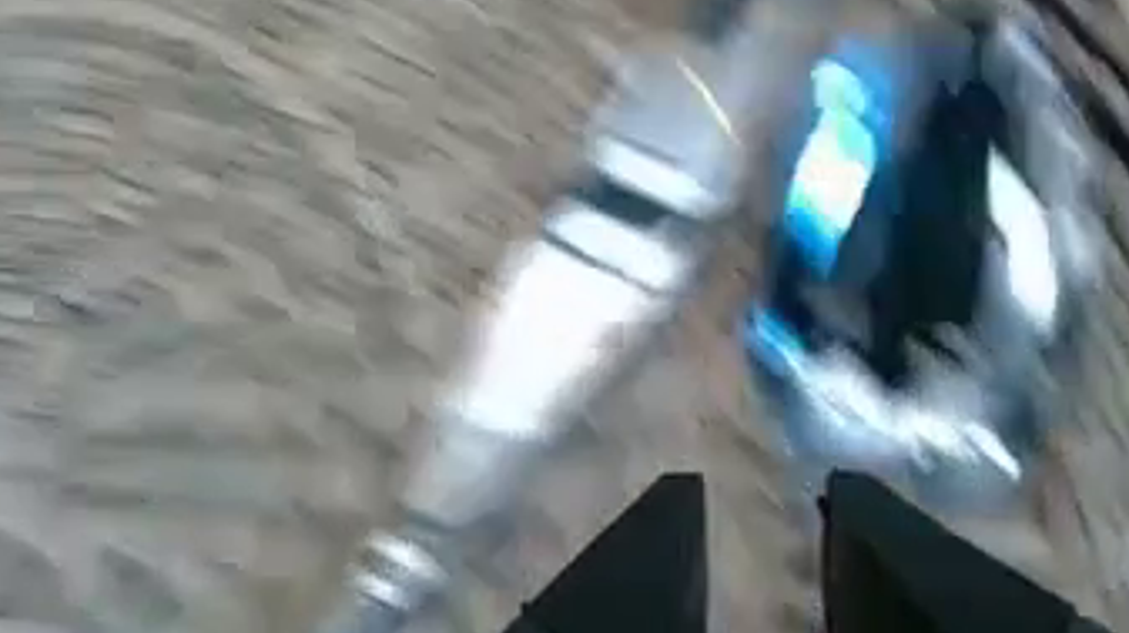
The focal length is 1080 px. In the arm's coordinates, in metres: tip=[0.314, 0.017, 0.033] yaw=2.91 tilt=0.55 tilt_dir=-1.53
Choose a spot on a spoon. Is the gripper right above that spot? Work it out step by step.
Spoon: at (608, 236)
Where the gripper would land: (800, 519)
Offset right in the image ≈ -0.029 m
Offset up in the image ≈ 0.044 m
Image right, in the arm's axes = (cos(yaw), sin(yaw)) = (cos(2.91), sin(2.91)) = (-0.973, 0.230)
Image up, in the arm's axes = (-sin(yaw), cos(yaw)) = (-0.230, -0.973)
Move = offset right × image right + offset up × image up = -0.029 × (-0.973, 0.230) + 0.044 × (-0.230, -0.973) = (0.018, -0.049) m
Goal = tip + move = (0.314, 0.017) + (0.018, -0.049) = (0.332, -0.032) m
Length of the move = √(0.018² + (-0.049)²) = 0.052 m
Lined up (within 0.02 m)? 0.052 ≥ 0.02, so no
